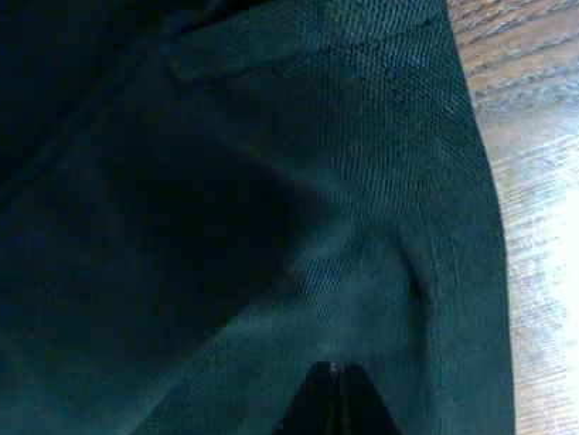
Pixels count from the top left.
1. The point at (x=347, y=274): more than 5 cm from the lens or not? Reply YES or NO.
YES
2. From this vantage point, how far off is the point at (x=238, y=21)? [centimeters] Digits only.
10.0
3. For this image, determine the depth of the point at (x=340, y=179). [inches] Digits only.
4.2
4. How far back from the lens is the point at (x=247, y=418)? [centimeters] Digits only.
14.5
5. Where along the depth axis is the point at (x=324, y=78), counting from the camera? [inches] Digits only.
4.0
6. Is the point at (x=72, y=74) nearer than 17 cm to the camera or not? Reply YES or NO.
YES
